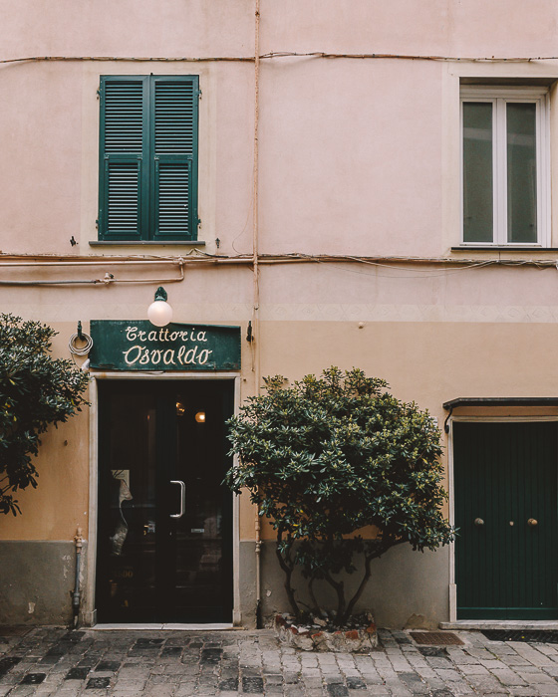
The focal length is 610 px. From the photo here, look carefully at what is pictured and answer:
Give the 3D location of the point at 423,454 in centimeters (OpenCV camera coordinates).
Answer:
(139, 102, 587)

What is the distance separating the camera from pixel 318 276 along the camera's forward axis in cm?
680

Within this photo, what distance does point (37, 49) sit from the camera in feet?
22.5

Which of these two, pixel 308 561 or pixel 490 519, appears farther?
pixel 490 519

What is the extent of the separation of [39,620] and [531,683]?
4886mm

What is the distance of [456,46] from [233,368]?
4.40m

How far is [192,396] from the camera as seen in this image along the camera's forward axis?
6867 mm

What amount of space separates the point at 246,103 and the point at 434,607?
591cm

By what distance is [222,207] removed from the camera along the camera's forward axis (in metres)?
6.85

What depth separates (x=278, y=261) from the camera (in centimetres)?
680

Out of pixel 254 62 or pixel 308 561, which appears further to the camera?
pixel 254 62

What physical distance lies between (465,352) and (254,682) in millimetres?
3919

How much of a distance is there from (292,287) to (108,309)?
6.73 feet

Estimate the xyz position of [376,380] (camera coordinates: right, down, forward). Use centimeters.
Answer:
(101, 34, 638)

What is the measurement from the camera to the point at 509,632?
6.50m

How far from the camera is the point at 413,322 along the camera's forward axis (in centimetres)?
677

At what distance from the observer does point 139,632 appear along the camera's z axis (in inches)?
253

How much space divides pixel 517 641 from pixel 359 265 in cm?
426

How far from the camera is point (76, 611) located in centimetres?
648

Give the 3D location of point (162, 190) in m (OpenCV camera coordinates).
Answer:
(-1.31, -1.78, 6.91)
